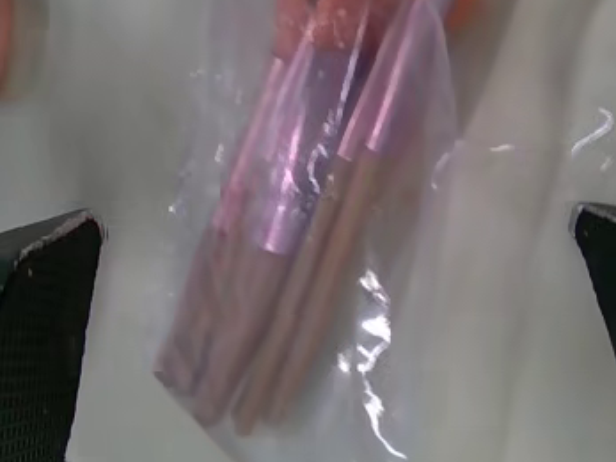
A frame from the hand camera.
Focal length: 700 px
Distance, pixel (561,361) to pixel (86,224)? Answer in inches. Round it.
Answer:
Approx. 3 inches.
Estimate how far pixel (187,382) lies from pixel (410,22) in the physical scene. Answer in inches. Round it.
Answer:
Approx. 4 inches.
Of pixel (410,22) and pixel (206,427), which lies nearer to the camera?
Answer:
Pixel (410,22).
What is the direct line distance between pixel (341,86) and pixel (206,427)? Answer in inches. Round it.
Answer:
Approx. 4 inches.
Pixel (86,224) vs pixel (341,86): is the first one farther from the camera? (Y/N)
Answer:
N.
